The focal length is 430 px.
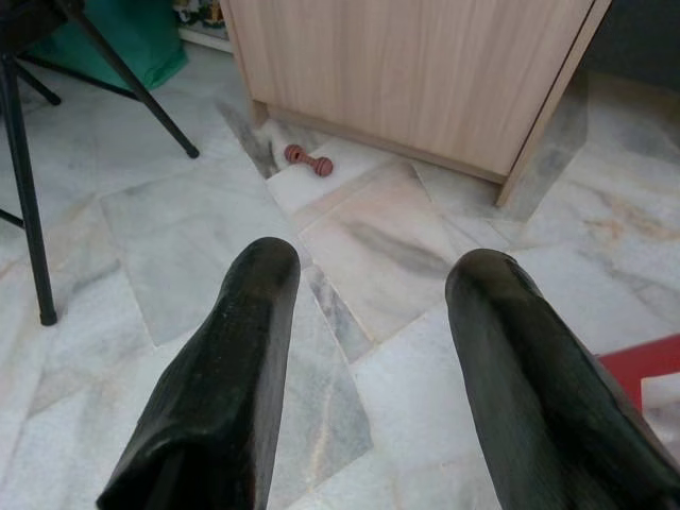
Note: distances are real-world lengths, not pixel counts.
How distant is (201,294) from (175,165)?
1.079 feet

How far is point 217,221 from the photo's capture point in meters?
0.874

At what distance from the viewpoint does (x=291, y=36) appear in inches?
29.19

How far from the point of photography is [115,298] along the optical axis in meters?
0.798

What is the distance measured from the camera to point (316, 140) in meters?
0.976

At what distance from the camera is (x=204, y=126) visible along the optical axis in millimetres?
1001

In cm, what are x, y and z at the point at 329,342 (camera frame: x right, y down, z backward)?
(-2.4, 15.6, -74.7)

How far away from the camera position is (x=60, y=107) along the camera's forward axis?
3.419ft

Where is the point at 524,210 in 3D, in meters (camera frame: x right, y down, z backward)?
(0.374, -0.087, -0.883)

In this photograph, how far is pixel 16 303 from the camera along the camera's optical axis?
2.618 feet

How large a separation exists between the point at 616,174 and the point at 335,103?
2.075ft

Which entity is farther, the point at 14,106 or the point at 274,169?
the point at 274,169

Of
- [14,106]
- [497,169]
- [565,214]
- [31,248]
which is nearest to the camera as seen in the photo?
[14,106]

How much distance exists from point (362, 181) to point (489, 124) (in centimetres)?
28.9

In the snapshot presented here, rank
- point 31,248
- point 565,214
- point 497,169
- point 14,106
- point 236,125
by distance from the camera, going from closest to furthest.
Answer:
point 14,106
point 31,248
point 497,169
point 565,214
point 236,125

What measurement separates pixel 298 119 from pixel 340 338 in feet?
1.650

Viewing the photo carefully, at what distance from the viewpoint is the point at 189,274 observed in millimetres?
819

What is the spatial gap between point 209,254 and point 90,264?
0.767 ft

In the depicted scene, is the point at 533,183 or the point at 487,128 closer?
the point at 487,128

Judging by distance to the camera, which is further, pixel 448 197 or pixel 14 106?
pixel 448 197

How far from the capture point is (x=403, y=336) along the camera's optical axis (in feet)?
2.467

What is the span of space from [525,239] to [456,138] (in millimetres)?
248

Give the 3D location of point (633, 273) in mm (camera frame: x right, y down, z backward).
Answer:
(555, 40, -814)
